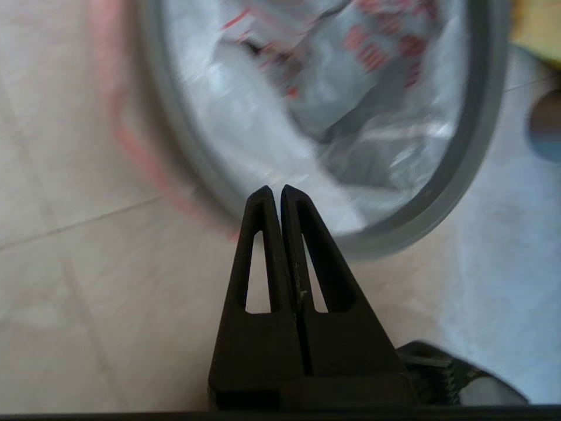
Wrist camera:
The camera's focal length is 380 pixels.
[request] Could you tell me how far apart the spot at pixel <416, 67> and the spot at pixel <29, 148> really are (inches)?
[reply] about 15.1in
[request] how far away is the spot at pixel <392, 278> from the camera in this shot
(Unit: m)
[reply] about 0.659m
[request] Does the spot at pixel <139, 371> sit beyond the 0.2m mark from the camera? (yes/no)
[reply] yes
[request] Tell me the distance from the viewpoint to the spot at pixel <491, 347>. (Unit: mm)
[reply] about 813mm
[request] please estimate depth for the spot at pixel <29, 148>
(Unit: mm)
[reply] about 385mm
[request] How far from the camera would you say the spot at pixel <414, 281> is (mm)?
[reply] about 685mm
